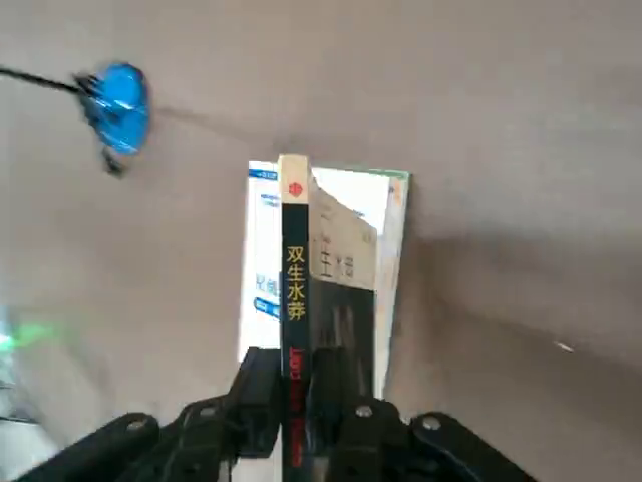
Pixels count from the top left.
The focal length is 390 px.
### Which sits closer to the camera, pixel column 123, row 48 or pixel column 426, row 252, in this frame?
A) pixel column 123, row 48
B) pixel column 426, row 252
B) pixel column 426, row 252

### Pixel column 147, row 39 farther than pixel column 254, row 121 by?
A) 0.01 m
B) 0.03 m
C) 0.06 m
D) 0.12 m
D) 0.12 m

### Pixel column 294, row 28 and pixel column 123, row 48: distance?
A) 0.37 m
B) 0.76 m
A) 0.37 m

